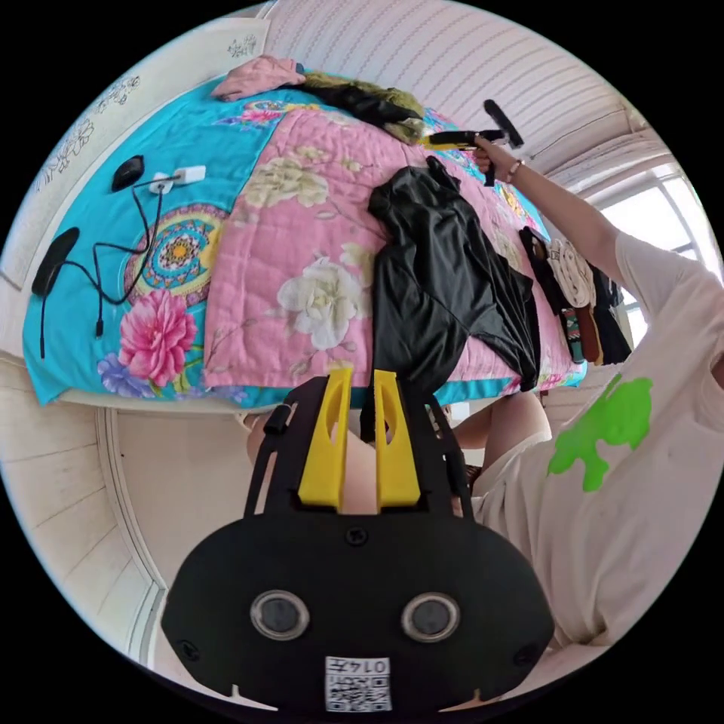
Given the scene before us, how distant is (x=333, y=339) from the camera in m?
0.288

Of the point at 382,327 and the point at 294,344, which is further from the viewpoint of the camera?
the point at 382,327

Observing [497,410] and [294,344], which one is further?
[497,410]

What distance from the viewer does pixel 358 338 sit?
1.000 feet

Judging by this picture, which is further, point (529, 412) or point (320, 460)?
point (529, 412)

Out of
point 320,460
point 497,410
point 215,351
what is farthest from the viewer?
point 497,410

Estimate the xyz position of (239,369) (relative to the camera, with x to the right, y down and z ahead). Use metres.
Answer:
(-0.161, 0.001, 0.243)

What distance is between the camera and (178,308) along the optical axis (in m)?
0.205

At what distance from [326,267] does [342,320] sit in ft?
0.271

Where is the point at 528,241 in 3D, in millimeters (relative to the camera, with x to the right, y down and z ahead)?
(752, -585, 694)

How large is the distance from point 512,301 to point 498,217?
47.1 centimetres

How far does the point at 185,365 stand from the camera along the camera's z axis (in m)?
0.220

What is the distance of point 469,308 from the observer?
0.413 meters

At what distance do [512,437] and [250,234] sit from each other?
0.734 meters

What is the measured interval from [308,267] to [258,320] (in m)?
0.102

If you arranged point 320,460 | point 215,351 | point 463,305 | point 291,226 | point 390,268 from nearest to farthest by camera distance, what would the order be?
point 320,460
point 215,351
point 291,226
point 390,268
point 463,305

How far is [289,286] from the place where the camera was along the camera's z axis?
0.262 m

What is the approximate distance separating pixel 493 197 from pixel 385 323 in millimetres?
1031

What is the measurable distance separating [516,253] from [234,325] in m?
0.973

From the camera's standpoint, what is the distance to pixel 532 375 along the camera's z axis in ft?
1.693

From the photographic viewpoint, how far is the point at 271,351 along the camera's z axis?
0.257 metres

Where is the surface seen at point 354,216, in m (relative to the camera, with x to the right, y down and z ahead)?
(-0.019, -0.274, 0.323)

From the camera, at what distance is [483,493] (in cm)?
41.6
